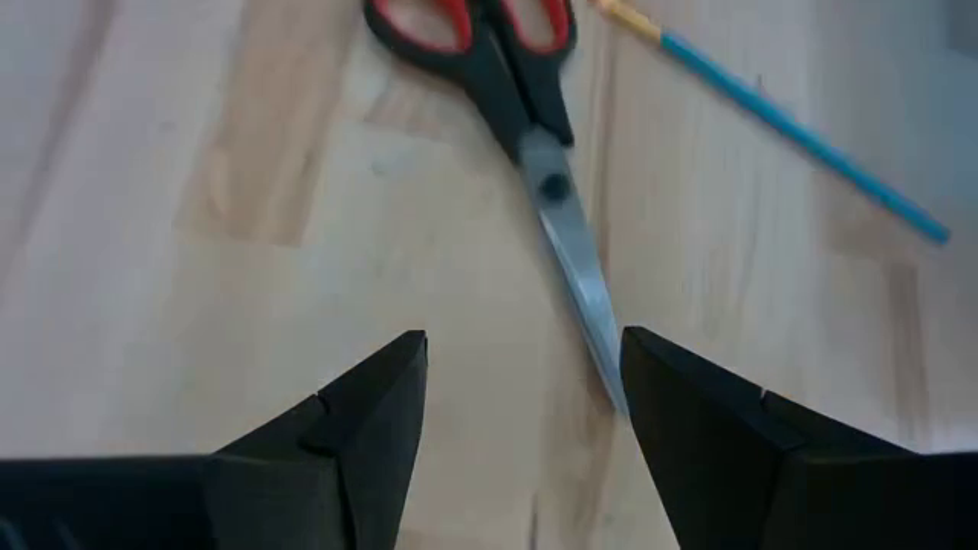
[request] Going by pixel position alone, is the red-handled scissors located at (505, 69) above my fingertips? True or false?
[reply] True
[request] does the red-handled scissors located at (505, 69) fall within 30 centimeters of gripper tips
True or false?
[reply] True
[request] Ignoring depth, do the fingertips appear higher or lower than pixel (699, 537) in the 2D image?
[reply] Higher
